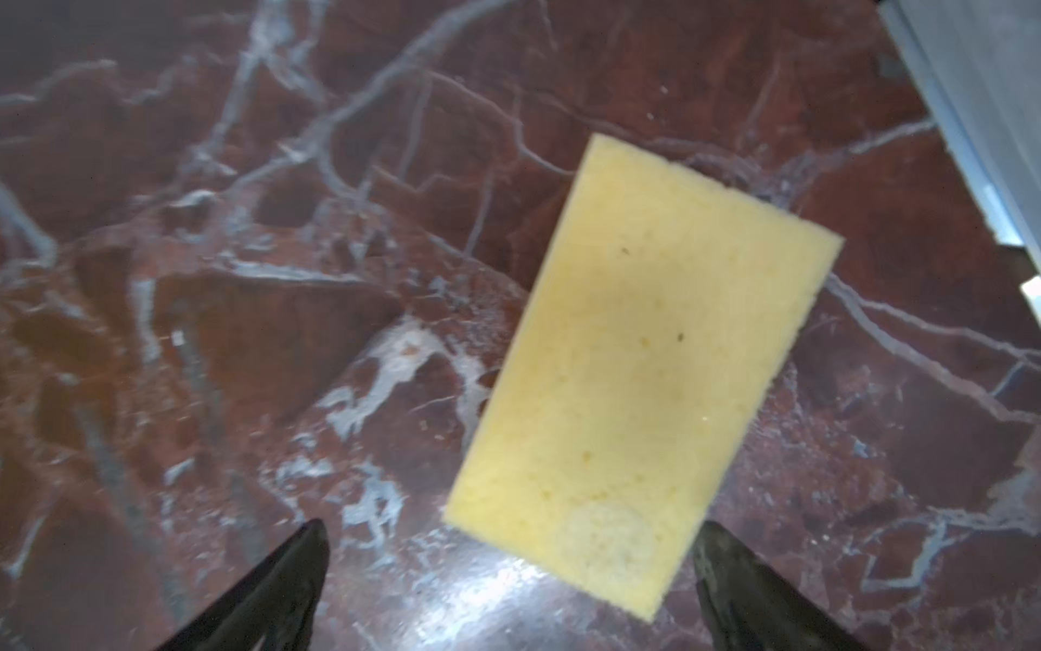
In the real world, how long is the yellow sponge? Use inches. Answer in a sentence.
Answer: The longest measurement of the yellow sponge is around 4.5 in.
4.4 in: is the yellow sponge wider than that?
Answer: no
The yellow sponge is how far from the camera? Use inches. Answer in a sentence.
Answer: The depth of the yellow sponge is 3.9 in.
